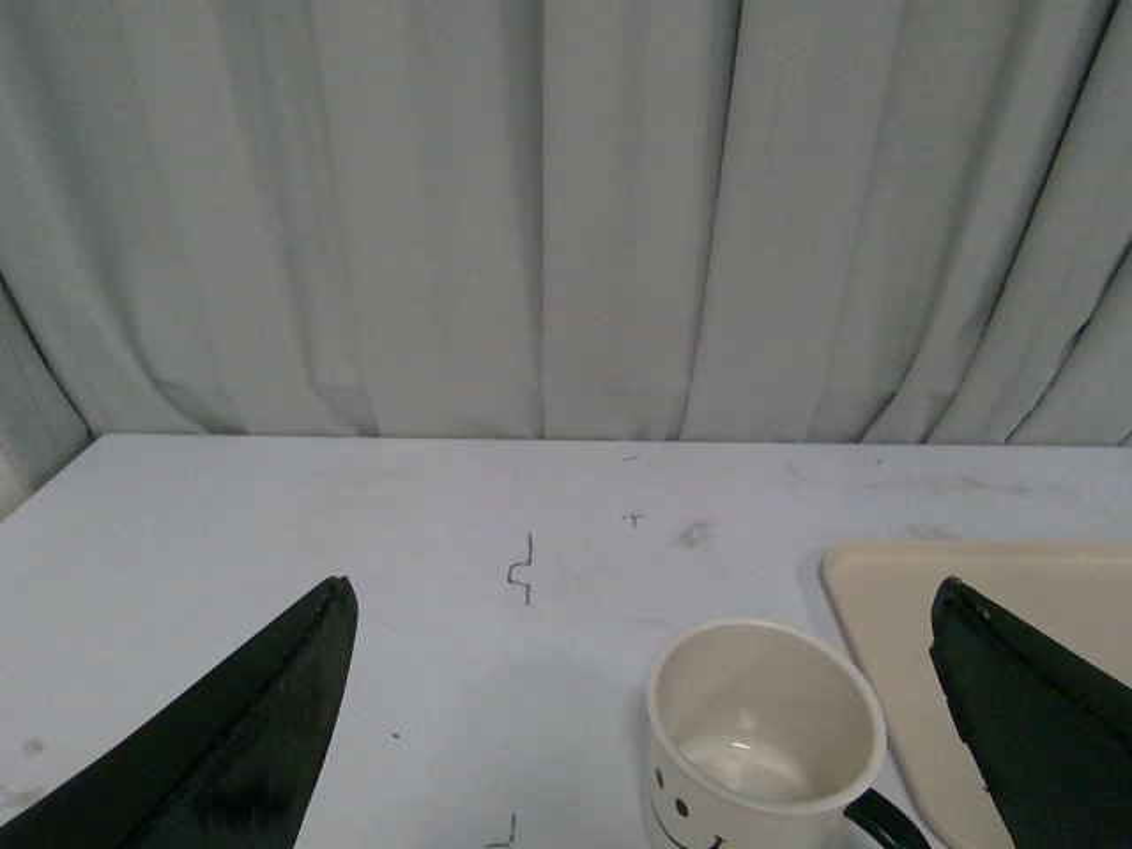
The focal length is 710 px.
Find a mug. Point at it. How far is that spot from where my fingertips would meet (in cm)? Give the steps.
Where the fingertips would meet: pixel (627, 583), depth ≈ 10.2 cm
Mug: pixel (763, 743), depth ≈ 36.2 cm
Forward = object depth − fingertip depth = 36.2 − 10.2 = 26.0 cm
Right of the fingertips ≈ 9.3 cm
Down from the fingertips ≈ 13.8 cm
Distance = √(forward² + right² + down²) = √(26.0² + 9.3² + 13.8²) = 30.9 cm
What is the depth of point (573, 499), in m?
0.543
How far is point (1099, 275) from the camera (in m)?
0.509
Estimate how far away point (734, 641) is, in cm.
32.8
